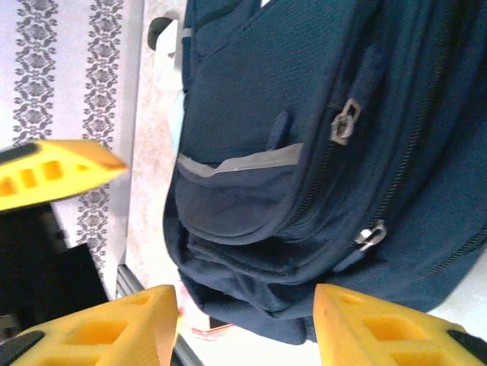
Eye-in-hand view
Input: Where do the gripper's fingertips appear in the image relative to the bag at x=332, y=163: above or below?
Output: In the image, the gripper's fingertips are below the bag at x=332, y=163.
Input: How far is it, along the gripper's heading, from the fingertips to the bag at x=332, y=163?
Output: 5.6 centimeters more.
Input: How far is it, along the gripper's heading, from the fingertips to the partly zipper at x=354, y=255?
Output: 4.6 centimeters more.
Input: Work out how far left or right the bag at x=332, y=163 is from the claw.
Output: 3.9 centimeters right, roughly.
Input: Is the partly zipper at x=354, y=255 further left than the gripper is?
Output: No
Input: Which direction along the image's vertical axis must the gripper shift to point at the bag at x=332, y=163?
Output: It has to go up to point at the bag at x=332, y=163.
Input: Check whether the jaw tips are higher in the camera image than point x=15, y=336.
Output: Yes.
